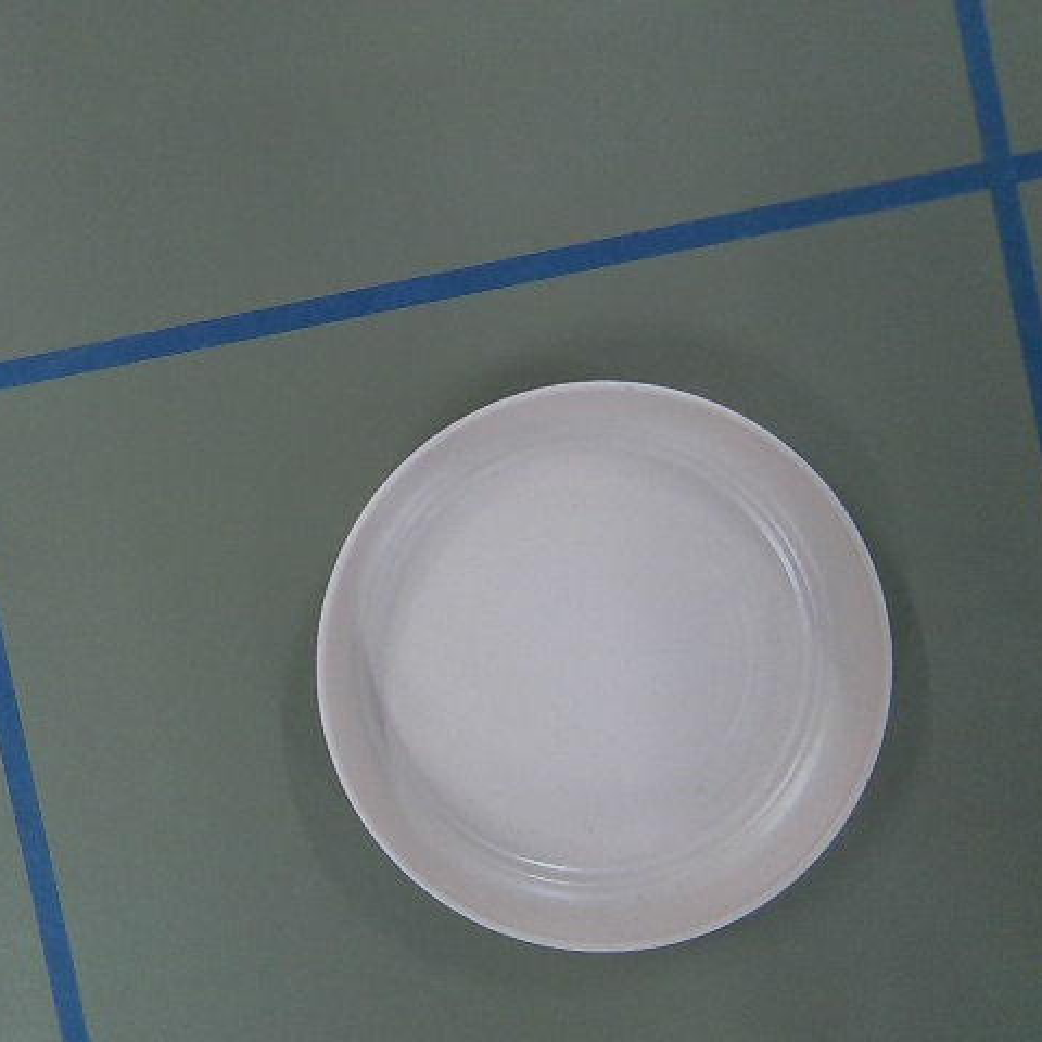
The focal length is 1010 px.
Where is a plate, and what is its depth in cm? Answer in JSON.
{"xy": [604, 639], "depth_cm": 37.5}
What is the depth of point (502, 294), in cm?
37.5
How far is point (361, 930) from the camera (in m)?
0.387
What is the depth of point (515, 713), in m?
0.376
